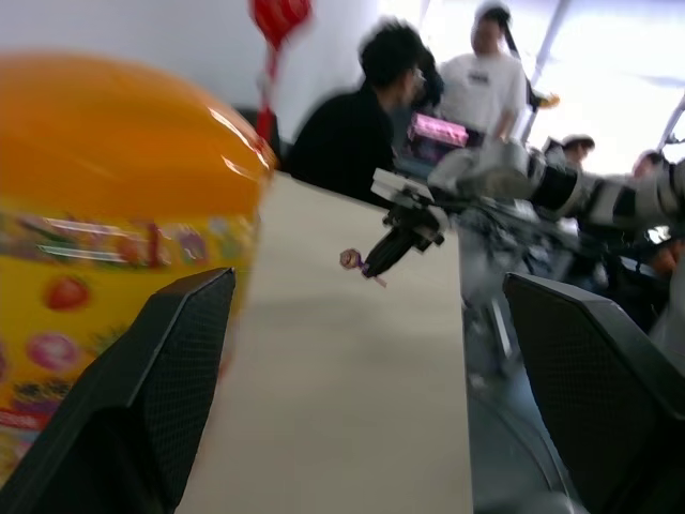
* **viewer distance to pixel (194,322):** 7 cm
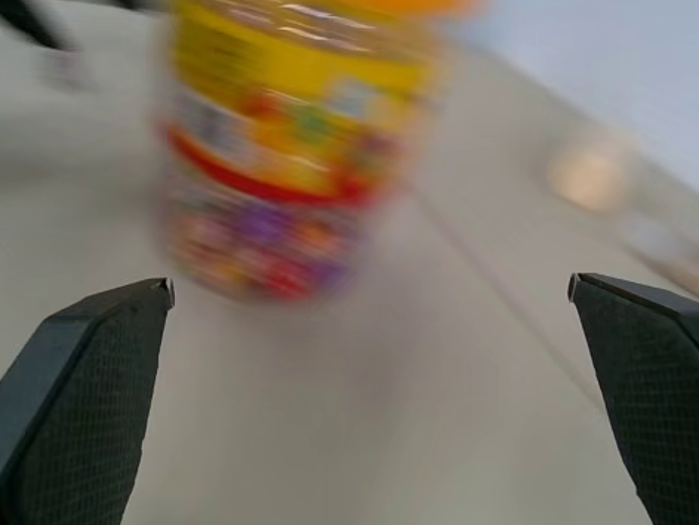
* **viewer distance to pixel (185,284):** 30 cm
